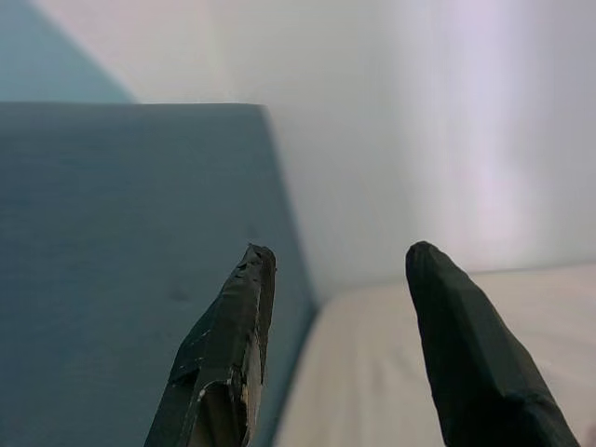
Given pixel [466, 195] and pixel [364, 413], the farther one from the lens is pixel [466, 195].
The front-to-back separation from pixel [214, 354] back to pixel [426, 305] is 2.4cm.
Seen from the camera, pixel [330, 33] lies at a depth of 75.8cm.
